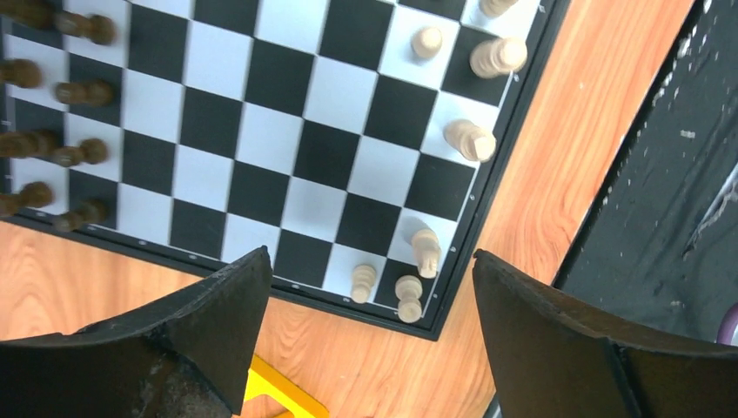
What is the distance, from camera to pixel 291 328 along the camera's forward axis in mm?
291

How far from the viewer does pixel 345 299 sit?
0.840 ft

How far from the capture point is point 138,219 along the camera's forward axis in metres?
0.248

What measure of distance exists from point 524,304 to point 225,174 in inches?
7.64

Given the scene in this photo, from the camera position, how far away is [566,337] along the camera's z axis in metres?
0.079

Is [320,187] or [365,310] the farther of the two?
[365,310]

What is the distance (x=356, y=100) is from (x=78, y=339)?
179 millimetres

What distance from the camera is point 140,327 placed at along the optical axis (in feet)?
0.238

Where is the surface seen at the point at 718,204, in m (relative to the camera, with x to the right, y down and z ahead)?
(0.218, -0.005, 0.236)

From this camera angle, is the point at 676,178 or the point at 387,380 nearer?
the point at 676,178

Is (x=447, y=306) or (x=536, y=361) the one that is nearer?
(x=536, y=361)

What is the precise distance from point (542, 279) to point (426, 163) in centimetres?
12.3

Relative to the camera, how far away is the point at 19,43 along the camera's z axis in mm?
217

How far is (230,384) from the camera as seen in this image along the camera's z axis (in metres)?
0.106

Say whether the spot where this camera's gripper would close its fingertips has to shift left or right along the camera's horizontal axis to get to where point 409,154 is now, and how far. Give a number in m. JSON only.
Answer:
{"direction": "right", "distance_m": 0.021}

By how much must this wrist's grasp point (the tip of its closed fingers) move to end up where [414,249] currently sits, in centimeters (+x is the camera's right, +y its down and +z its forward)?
(2.4, 0.4, 7.3)

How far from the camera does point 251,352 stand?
0.410ft

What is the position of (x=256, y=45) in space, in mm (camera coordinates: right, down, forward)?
(-67, -93, 209)

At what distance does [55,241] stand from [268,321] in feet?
0.562

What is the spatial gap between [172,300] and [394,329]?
0.188m

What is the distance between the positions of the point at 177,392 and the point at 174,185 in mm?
190

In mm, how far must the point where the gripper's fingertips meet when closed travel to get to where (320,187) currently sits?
94

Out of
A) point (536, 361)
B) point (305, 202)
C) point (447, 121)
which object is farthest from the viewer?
point (305, 202)

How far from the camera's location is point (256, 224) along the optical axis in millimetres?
242

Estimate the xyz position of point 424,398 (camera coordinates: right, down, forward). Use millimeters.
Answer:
(39, 150, 303)

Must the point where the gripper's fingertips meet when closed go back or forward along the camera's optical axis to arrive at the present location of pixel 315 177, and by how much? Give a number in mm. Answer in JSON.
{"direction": "forward", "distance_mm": 81}

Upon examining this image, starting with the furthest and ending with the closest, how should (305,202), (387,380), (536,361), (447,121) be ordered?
(387,380) → (305,202) → (447,121) → (536,361)
